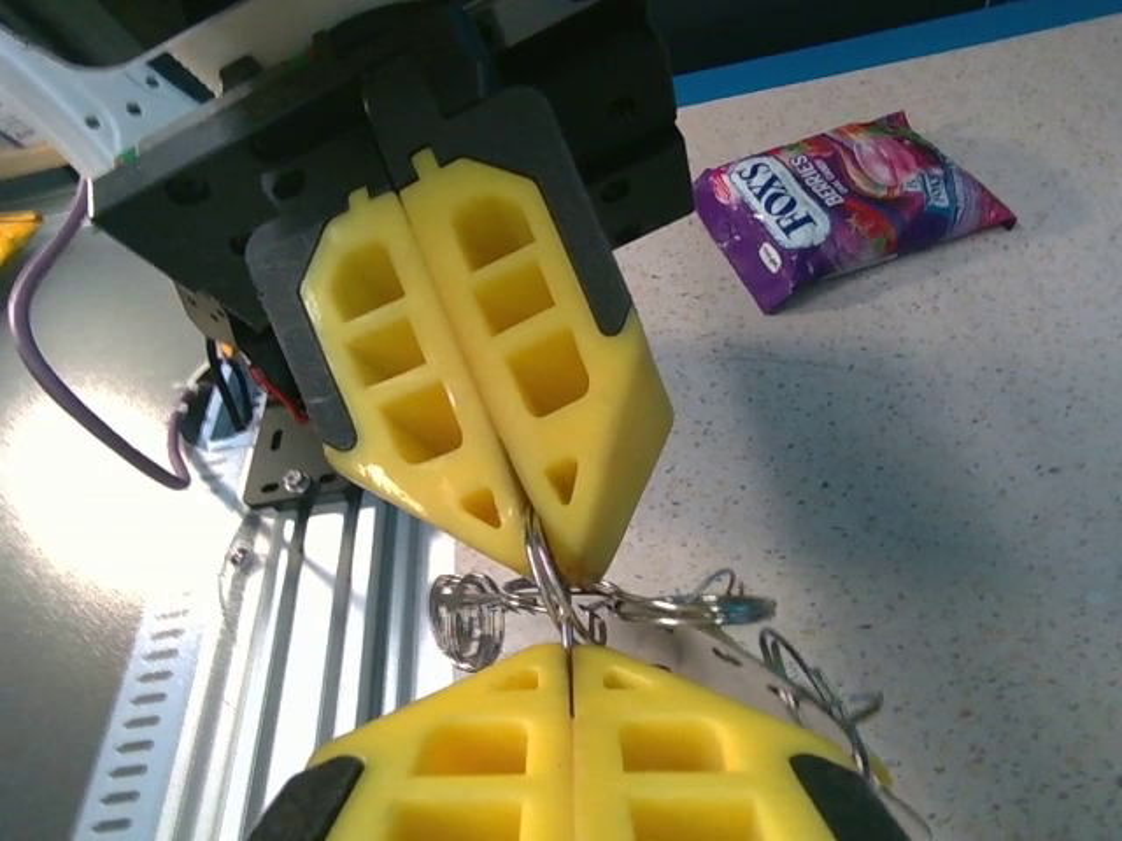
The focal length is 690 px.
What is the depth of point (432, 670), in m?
0.323
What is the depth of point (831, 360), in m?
0.388
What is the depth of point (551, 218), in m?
0.101
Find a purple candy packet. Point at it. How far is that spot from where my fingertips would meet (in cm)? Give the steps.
Where the fingertips would meet: pixel (573, 682), depth ≈ 9.3 cm
Purple candy packet: pixel (835, 202), depth ≈ 42.3 cm
Ahead = object depth − fingertip depth = 42.3 − 9.3 = 33.0 cm
Right of the fingertips ≈ 16.7 cm
Down from the fingertips ≈ -17.4 cm
Total distance = √(ahead² + right² + down²) = √(33.0² + 16.7² + (-17.4)²) = 40.9 cm
